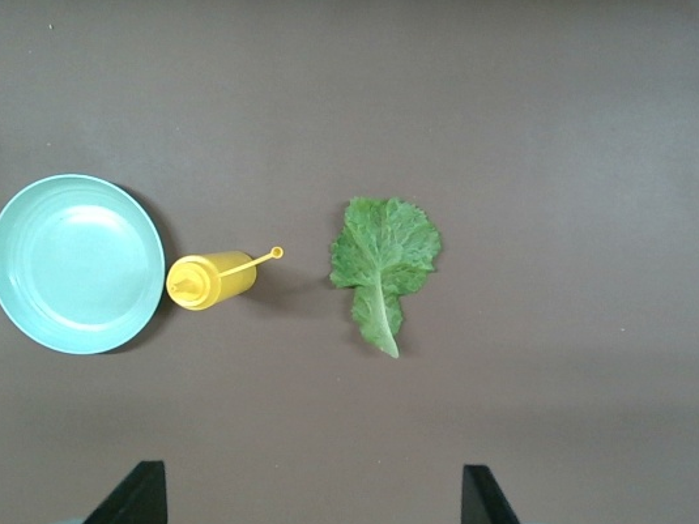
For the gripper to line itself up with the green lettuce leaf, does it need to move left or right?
Right.
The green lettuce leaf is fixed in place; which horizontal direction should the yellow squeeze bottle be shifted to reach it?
Right.
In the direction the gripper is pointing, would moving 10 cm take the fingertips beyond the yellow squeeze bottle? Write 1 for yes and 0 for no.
0
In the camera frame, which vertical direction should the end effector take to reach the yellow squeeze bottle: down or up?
Up.
